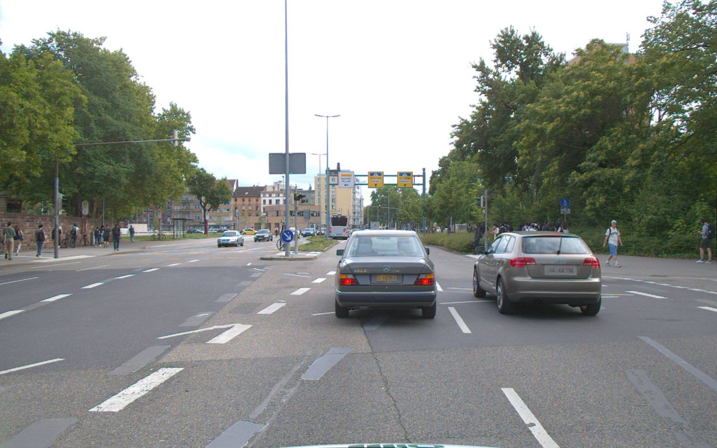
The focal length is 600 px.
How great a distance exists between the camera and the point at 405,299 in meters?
8.86

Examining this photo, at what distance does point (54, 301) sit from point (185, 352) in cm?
676

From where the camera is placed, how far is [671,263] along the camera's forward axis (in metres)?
25.0

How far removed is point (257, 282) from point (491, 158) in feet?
140

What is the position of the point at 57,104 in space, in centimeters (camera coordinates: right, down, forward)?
(-1540, -554, 3025)

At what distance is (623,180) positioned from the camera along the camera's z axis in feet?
106

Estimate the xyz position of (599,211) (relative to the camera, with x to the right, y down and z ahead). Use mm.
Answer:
(14113, -513, 36147)

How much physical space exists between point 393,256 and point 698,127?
29146 mm

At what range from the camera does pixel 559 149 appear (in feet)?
139

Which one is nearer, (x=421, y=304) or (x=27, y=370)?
(x=27, y=370)

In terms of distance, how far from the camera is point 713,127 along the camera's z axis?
107 feet

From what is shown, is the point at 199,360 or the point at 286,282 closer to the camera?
the point at 199,360

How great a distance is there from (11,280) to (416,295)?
48.1ft

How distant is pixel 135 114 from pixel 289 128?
89.0ft

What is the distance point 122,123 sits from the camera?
159 ft

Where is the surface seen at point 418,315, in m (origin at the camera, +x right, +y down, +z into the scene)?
(0.93, 1.57, 10.42)

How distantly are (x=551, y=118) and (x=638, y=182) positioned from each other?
10.8m

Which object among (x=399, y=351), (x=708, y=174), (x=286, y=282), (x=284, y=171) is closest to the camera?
(x=399, y=351)

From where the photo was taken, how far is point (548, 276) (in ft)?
32.3

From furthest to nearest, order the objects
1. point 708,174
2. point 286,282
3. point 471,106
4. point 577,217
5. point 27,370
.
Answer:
point 471,106 > point 577,217 > point 708,174 > point 286,282 > point 27,370

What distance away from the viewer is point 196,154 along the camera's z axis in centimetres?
6343

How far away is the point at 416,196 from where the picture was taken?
243 feet

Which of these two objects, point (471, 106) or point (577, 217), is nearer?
point (577, 217)
